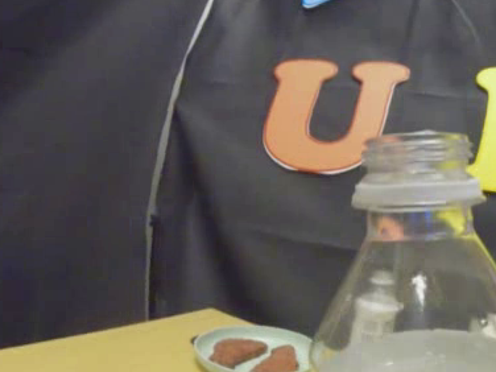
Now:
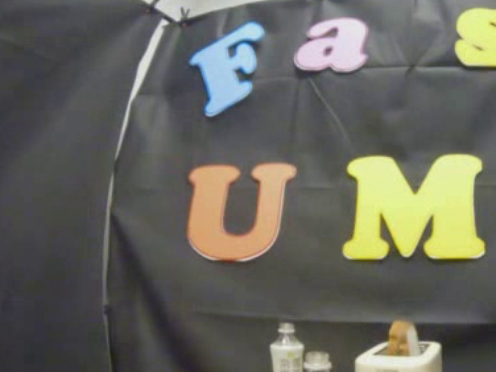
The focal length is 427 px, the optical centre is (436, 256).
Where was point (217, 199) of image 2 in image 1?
[305, 98]
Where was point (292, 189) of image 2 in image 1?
[402, 93]
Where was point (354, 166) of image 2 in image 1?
[485, 76]
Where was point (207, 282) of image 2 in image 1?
[279, 197]
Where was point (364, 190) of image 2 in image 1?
out of view
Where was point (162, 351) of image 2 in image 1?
[212, 276]
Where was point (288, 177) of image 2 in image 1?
[398, 79]
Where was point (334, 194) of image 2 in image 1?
[456, 105]
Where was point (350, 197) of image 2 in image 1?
[476, 111]
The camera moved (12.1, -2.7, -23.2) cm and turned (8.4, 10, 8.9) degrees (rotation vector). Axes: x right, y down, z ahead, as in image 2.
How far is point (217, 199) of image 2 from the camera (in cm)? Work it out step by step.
Match in image 1: (305, 98)
Lens distortion: too large to triangulate
Estimated depth ~ 104.0 cm
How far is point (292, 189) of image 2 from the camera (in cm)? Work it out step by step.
Match in image 1: (402, 93)
Lens distortion: too large to triangulate
Estimated depth ~ 102.9 cm
